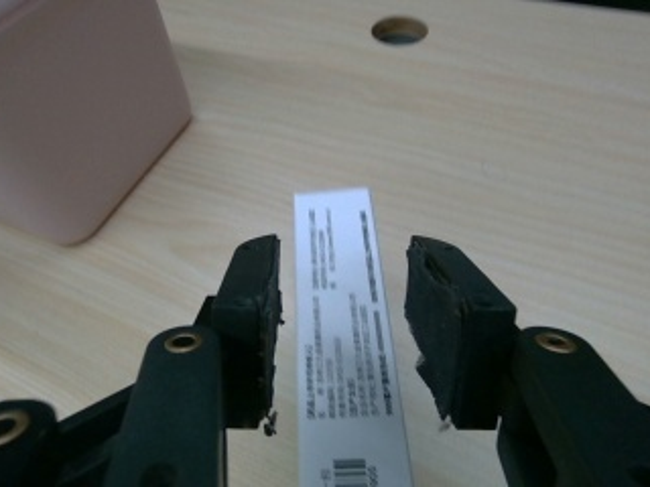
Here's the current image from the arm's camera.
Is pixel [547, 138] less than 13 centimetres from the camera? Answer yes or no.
No.

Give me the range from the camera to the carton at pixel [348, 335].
13.1 centimetres.

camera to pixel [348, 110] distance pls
33.4 centimetres.

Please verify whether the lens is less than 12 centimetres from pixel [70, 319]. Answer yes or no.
No.

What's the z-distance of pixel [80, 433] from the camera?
6.1 centimetres.

